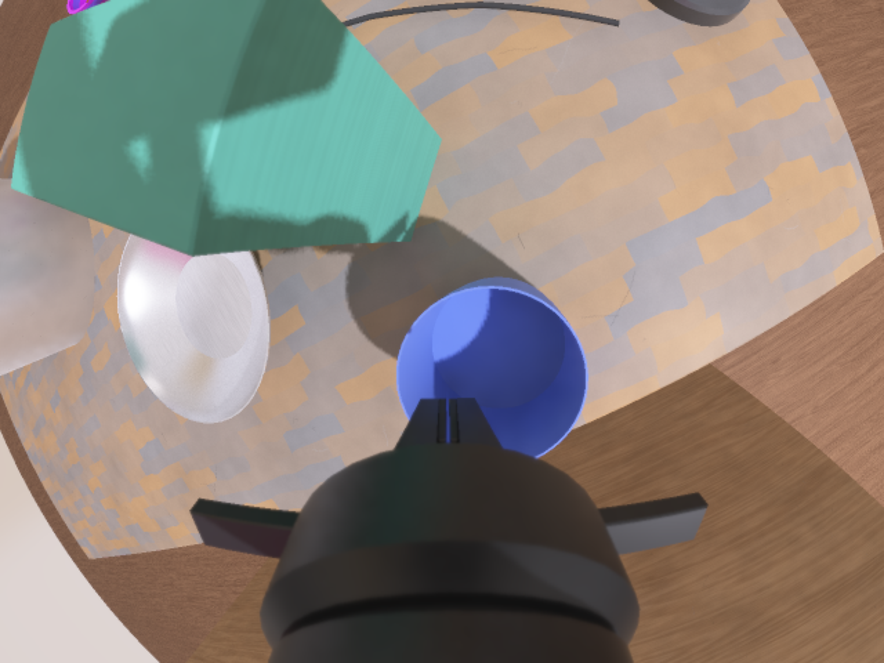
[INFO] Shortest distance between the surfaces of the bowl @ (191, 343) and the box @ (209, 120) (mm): 8
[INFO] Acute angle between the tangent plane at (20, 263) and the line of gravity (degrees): 2
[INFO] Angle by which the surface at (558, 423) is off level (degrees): 89
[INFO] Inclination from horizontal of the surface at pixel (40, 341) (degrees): 87
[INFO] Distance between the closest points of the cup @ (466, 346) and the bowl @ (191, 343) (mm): 87
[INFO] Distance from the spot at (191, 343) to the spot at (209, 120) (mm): 268
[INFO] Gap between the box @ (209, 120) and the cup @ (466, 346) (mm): 38
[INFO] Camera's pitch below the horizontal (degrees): 73
